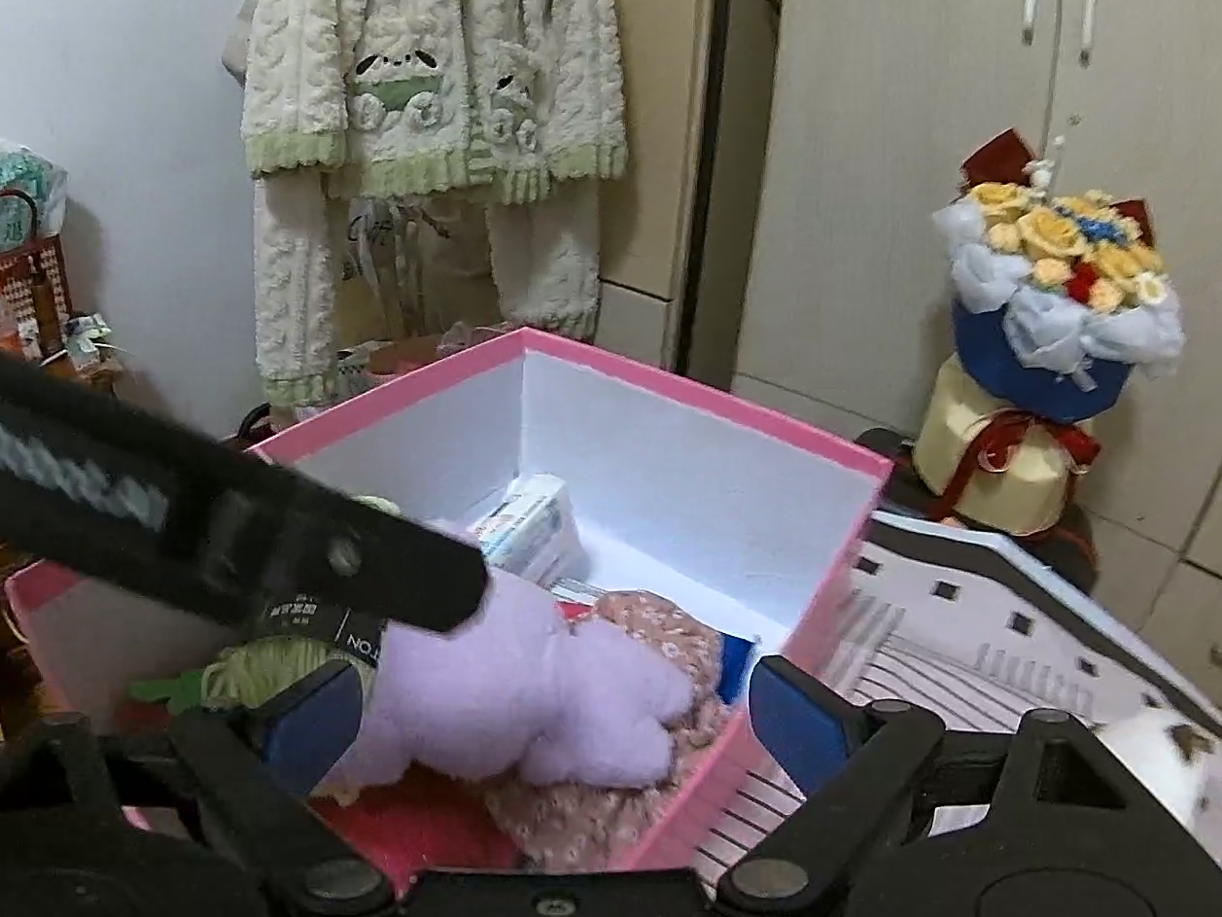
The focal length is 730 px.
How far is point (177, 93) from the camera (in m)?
1.082
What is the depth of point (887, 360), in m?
0.865
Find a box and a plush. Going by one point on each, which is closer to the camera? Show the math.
Box: at (707, 501), depth ≈ 35.1 cm
Plush: at (529, 693), depth ≈ 21.8 cm
Compare the depths: 21.8 < 35.1
Answer: plush
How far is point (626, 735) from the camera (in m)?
0.215
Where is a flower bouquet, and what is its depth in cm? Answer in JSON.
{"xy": [1064, 299], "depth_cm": 48.3}
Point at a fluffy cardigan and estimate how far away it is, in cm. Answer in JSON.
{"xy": [437, 17], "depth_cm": 75.3}
